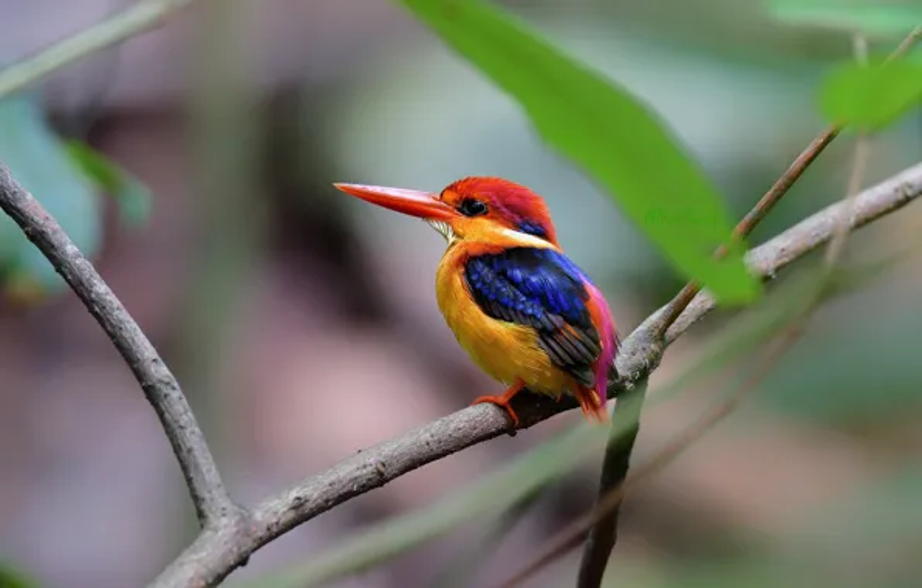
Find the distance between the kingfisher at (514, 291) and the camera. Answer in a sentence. The camera is separated from the kingfisher at (514, 291) by 51.8 centimetres.
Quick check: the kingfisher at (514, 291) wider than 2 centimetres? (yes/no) Yes
